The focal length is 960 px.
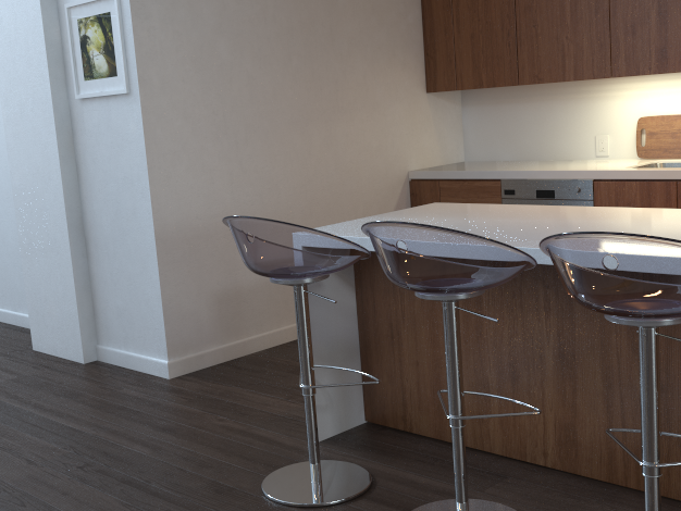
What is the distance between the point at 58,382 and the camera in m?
5.06

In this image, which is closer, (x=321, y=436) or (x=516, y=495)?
(x=516, y=495)

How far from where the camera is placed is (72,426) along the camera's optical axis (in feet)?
14.2

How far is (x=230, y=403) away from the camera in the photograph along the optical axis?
4.50 meters

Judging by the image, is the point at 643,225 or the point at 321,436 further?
the point at 321,436

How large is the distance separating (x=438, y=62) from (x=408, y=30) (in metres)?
0.28

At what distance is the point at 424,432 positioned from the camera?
388 centimetres

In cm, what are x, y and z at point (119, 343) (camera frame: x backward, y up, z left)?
(-529, -49, 123)

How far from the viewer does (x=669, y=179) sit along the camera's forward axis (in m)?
5.09

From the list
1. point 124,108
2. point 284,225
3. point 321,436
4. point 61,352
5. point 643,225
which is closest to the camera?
point 284,225

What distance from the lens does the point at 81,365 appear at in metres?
5.36

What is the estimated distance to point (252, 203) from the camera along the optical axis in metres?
5.33

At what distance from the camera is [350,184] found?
19.3 feet

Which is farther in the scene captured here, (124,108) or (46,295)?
(46,295)

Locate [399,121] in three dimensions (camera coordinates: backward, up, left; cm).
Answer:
(-617, 85, -37)

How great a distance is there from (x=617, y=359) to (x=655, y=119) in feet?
9.30

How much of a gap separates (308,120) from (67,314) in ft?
5.85

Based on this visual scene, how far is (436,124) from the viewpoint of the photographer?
6.44 metres

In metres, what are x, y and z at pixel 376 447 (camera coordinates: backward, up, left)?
(-3.82, -0.76, -0.14)

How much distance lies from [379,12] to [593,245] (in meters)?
3.96

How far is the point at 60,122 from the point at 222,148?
0.91m

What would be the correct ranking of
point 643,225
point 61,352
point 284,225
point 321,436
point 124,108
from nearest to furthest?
point 284,225
point 643,225
point 321,436
point 124,108
point 61,352

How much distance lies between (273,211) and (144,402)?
1.40 metres
